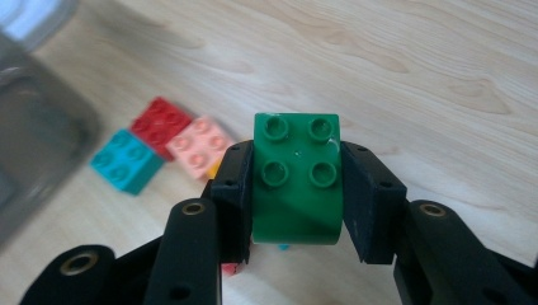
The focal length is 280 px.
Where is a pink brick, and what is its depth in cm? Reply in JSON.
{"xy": [197, 148], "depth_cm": 17.1}
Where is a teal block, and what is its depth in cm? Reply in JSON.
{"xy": [126, 162], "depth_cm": 17.4}
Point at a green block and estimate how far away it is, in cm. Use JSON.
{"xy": [297, 206], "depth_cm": 10.0}
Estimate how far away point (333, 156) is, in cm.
10.8
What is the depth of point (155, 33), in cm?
23.5
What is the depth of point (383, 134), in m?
0.18
